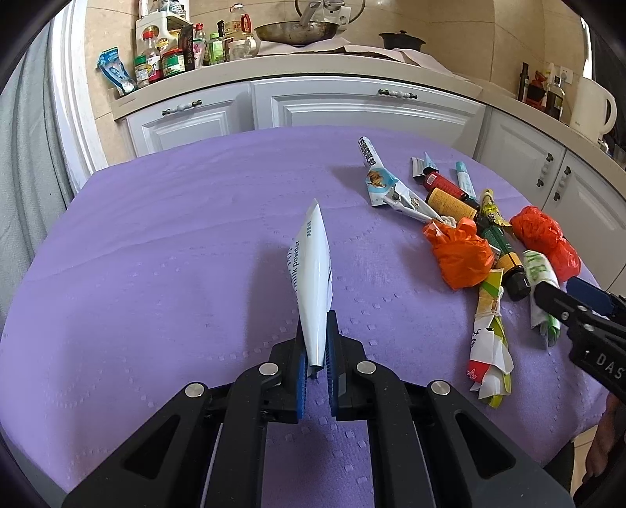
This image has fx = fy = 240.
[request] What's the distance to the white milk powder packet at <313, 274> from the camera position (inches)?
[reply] ~4.5 inches
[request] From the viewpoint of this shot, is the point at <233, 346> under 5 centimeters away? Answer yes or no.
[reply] no
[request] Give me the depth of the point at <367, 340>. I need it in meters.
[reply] ~0.128 meters
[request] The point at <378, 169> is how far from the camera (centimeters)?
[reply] ~22.2 centimeters
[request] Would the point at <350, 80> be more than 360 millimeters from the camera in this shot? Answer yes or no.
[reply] yes
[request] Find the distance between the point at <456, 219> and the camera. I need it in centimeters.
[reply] ~19.6 centimeters
